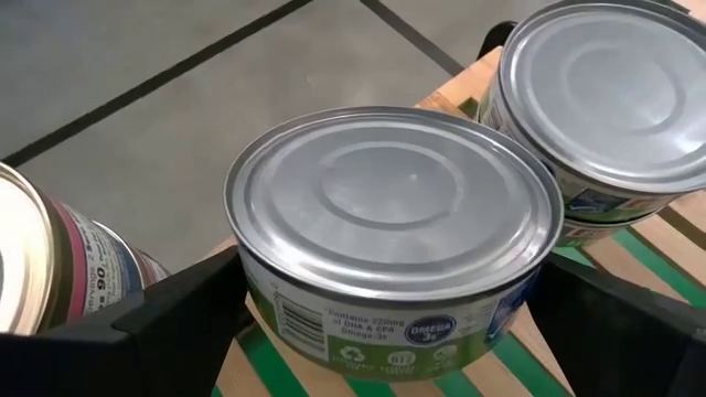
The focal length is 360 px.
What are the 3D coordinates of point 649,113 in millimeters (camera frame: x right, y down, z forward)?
(101, -31, 121)

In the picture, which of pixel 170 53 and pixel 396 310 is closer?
pixel 396 310

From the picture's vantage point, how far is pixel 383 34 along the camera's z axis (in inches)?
65.26

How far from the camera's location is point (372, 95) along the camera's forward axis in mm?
1519

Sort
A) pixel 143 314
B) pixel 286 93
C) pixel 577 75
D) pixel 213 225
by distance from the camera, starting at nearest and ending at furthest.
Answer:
pixel 143 314 → pixel 577 75 → pixel 213 225 → pixel 286 93

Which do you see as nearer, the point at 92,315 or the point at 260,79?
the point at 92,315

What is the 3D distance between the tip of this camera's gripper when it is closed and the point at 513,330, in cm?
8.0

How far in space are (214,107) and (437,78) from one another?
962 millimetres

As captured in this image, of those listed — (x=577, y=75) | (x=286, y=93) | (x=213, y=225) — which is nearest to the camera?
(x=577, y=75)

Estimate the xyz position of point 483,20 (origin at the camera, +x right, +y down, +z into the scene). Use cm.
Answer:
(60.7, -86.0, 167.9)

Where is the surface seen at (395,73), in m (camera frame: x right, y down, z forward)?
(0.174, -0.563, 1.563)

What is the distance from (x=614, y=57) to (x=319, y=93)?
147.7 cm

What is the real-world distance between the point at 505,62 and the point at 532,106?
0.070 ft

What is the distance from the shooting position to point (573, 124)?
4.76 inches

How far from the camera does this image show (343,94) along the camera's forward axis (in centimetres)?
152.2

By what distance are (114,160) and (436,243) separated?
1666 millimetres

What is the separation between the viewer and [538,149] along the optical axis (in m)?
0.121

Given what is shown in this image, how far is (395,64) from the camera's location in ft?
5.195

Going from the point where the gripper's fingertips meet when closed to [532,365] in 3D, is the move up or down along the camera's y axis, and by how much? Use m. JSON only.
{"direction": "down", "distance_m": 0.049}

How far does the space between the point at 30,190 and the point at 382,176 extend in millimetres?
95

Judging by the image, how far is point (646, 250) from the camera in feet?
0.549

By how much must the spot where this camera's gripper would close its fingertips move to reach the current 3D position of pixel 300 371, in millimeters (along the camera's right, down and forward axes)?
(-33, 51, 38)

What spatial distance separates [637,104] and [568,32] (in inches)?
1.47

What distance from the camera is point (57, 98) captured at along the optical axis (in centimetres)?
154.8

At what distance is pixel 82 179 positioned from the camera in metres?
1.381

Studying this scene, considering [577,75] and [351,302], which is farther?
[577,75]

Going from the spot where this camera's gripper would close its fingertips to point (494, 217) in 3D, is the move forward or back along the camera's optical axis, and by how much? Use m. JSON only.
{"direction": "back", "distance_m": 0.025}
